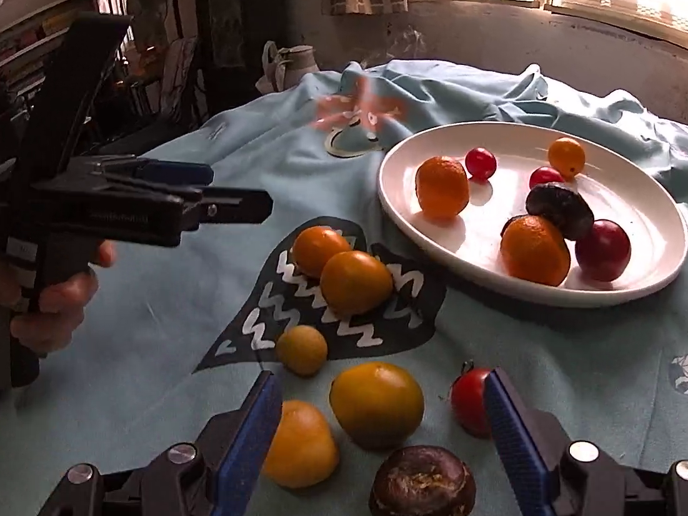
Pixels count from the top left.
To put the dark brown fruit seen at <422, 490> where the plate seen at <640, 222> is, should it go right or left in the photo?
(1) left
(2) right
(2)
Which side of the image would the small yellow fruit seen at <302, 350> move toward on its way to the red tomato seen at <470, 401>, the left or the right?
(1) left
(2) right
(2)
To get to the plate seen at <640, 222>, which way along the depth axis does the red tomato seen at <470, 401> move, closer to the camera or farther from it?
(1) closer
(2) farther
(2)
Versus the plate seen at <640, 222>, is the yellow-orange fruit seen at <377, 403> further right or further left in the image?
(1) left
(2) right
(1)
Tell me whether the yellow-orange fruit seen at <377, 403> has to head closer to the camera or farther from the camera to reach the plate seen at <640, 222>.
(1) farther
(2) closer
(1)
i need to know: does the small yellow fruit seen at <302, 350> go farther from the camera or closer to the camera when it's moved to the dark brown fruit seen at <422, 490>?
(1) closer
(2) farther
(1)
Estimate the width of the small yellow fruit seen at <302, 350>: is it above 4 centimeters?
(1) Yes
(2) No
(2)
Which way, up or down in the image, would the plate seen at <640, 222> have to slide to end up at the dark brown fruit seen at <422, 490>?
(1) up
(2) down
(2)
